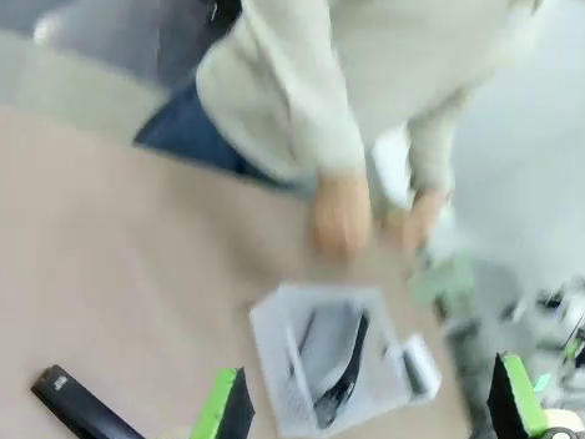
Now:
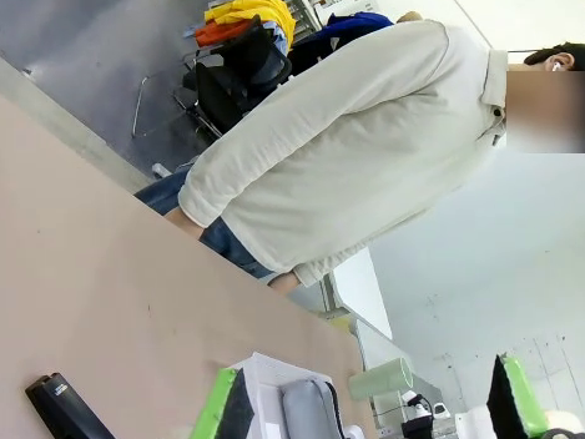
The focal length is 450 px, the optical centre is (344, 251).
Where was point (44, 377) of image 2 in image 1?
[45, 371]
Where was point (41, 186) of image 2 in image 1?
[16, 167]
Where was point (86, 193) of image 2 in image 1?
[69, 158]
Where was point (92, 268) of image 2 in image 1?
[87, 236]
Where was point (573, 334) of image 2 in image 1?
out of view
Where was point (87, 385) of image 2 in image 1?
[98, 363]
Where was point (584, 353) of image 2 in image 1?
out of view
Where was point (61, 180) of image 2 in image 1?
[38, 153]
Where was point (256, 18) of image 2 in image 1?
out of view
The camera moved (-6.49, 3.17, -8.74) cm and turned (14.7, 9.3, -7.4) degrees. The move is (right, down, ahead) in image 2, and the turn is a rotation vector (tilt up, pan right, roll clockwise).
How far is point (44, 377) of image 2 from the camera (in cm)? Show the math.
In image 1: (45, 371)
Lens distortion: too large to triangulate
Estimated depth ≈ 36.1 cm
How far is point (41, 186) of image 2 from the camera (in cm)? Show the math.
In image 1: (16, 167)
Lens distortion: too large to triangulate
Estimated depth ≈ 45.5 cm
